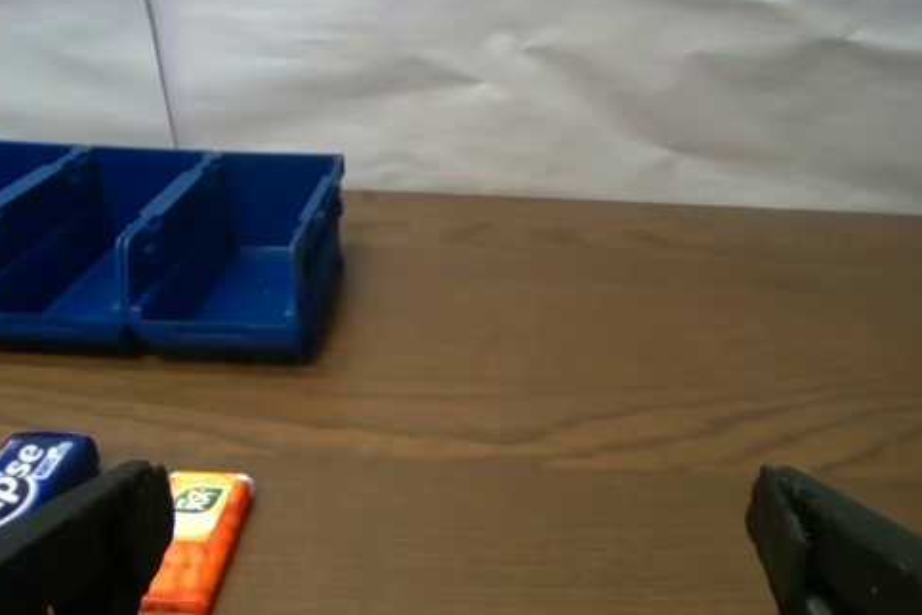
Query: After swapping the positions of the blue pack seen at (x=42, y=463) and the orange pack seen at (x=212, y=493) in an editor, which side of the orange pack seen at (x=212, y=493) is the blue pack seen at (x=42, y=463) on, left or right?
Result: right
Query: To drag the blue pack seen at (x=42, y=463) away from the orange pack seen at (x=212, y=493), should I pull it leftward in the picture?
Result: yes
